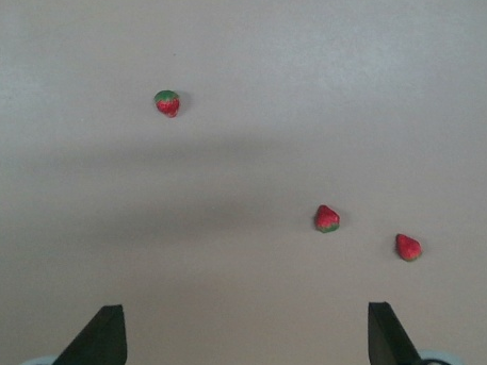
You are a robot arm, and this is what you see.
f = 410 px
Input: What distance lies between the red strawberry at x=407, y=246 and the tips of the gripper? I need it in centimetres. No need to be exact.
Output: 45
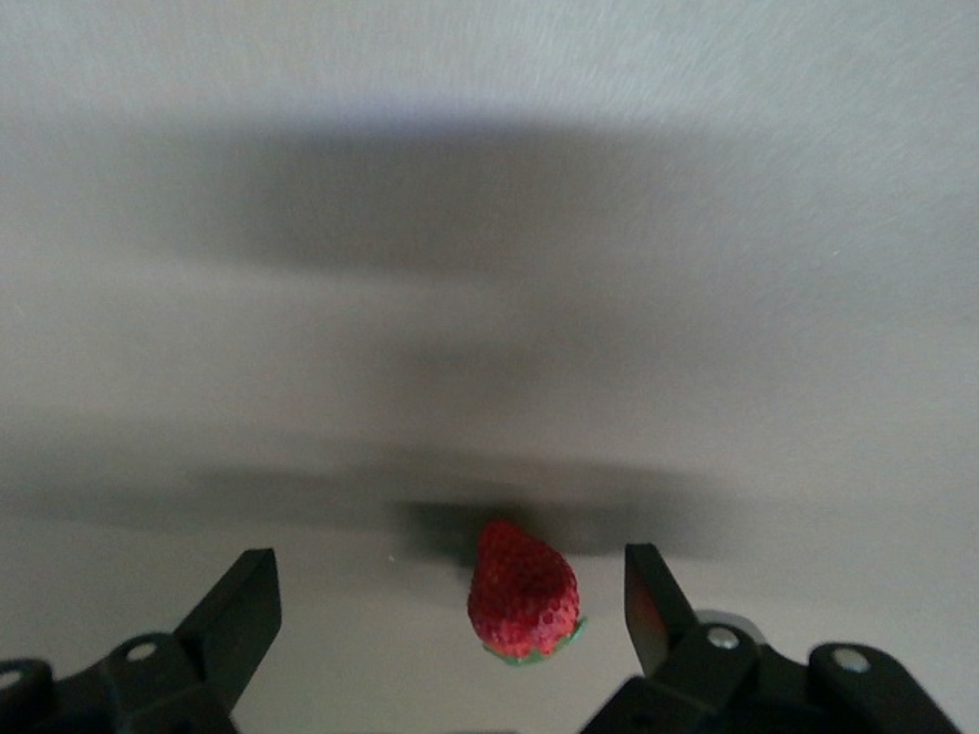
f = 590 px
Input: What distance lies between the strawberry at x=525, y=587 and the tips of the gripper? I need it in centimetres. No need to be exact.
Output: 3
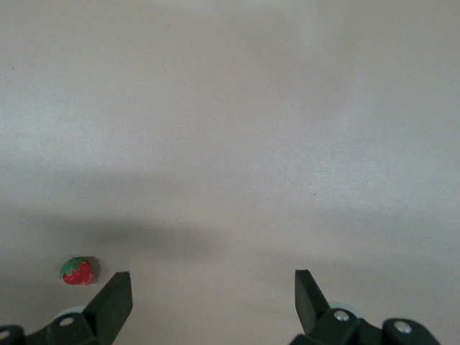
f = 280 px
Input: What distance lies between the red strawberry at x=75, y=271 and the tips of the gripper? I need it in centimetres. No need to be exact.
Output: 23
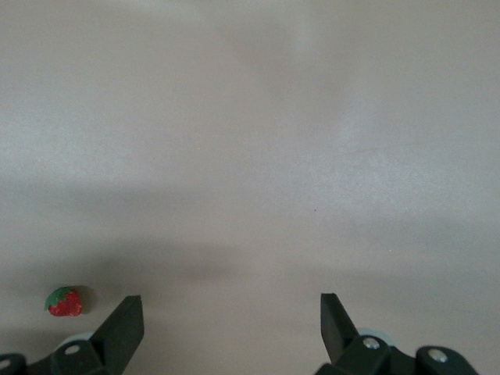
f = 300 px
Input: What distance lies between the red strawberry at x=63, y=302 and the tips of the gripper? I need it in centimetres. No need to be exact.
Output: 25
